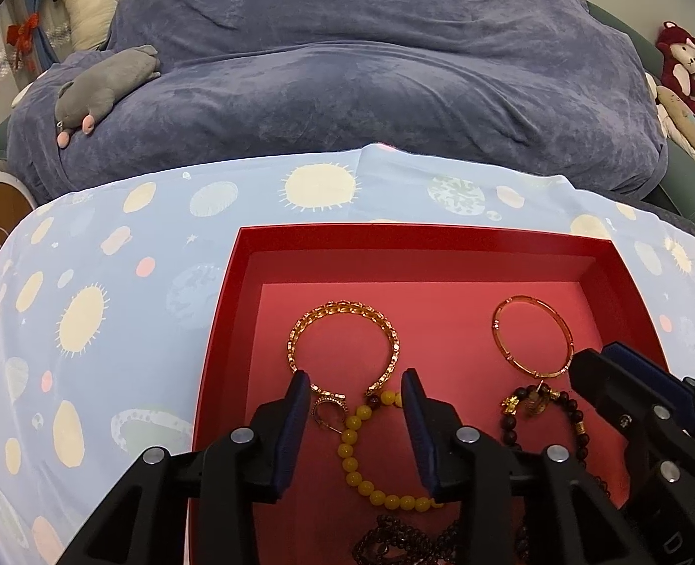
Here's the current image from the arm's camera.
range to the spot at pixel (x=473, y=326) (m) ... 0.17
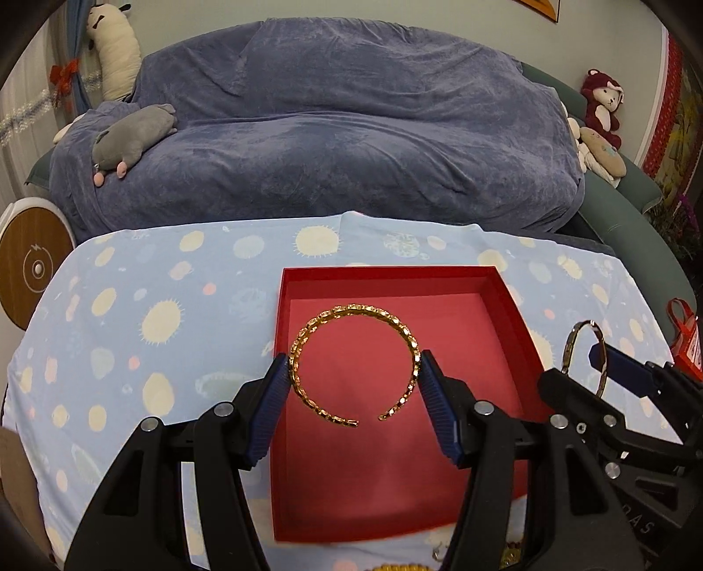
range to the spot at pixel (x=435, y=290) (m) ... 0.30
